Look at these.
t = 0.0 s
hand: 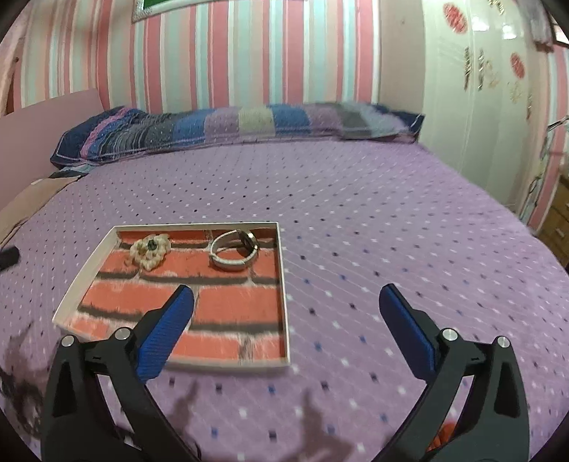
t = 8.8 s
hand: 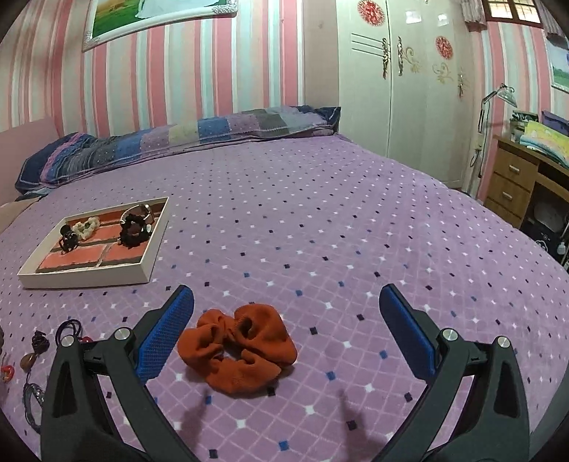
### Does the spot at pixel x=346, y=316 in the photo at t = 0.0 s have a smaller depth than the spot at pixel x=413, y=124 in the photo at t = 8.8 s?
yes

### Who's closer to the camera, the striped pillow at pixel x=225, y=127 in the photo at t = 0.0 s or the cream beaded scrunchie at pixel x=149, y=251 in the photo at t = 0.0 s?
the cream beaded scrunchie

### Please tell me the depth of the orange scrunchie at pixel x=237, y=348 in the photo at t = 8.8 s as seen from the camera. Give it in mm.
169 millimetres

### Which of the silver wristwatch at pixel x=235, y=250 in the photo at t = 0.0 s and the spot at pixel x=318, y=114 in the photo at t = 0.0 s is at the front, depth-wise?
the silver wristwatch at pixel x=235, y=250 in the photo at t = 0.0 s

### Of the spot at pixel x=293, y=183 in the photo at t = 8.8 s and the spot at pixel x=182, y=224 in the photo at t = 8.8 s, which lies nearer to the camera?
the spot at pixel x=182, y=224 in the photo at t = 8.8 s

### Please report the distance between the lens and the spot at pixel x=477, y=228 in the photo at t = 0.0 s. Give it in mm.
396 millimetres

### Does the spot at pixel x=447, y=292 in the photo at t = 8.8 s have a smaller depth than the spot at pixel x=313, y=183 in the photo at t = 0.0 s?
yes

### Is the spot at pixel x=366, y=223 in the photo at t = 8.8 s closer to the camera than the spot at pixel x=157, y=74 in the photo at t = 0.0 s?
yes

